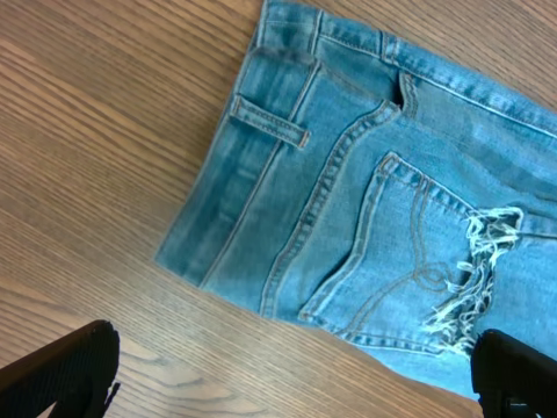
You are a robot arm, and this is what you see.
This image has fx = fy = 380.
closer_to_gripper the back pocket vs the frayed hem:
The back pocket.
